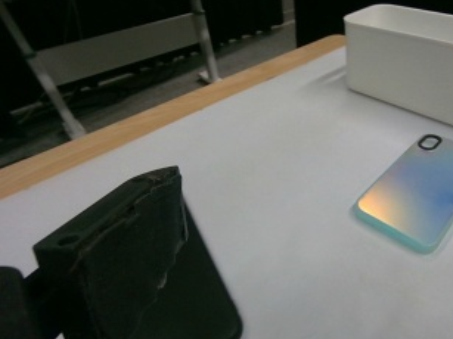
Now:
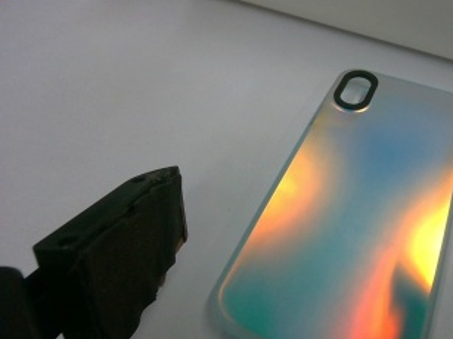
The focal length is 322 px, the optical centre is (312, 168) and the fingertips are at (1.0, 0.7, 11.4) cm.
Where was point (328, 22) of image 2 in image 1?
[419, 111]
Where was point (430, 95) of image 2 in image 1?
out of view
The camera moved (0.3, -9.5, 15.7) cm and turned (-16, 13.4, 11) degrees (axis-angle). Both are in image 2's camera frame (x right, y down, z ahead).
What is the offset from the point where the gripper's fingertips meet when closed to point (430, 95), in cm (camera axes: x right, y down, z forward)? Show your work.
Same point in image 1: out of view, so can't triangulate
Depth: about 18.5 cm
Right of the camera = (x - centre x) * depth / focal length = (430 - 312) * 18.5 / 322 = 6.8 cm
Down from the camera = (y - centre y) * depth / focal length = (95 - 168) * 18.5 / 322 = -4.2 cm
Offset = (right, down, depth) - fingertips = (6.8, -4.2, 18.5) - (1.0, 0.7, 11.4) = (5.8, -4.9, 7.1) cm
If I closed now, would that point be between the fingertips? no
